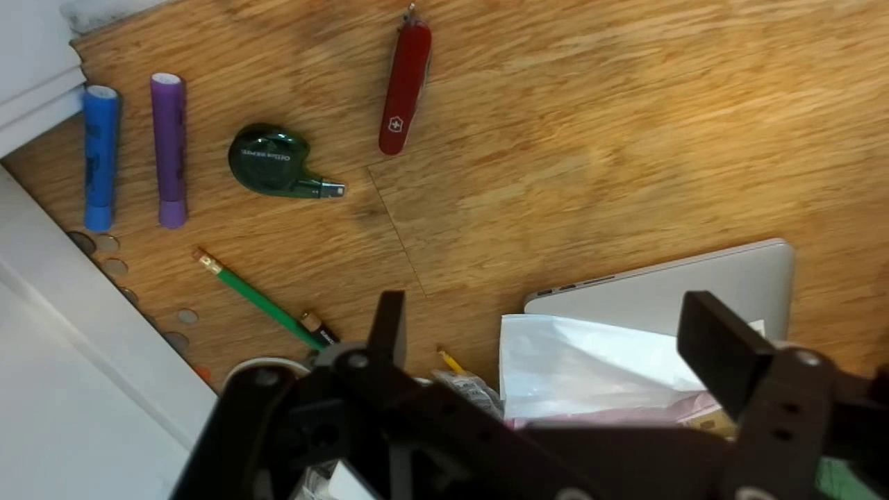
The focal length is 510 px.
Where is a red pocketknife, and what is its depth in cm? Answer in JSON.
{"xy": [404, 89], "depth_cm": 32.0}
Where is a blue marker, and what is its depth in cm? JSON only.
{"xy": [101, 157], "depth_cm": 35.8}
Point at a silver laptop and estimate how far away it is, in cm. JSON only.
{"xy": [751, 284], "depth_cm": 41.7}
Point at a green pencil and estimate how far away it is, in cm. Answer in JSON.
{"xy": [260, 298], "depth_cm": 44.8}
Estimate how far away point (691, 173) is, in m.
0.375
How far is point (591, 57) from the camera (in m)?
0.327
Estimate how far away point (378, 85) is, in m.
0.339
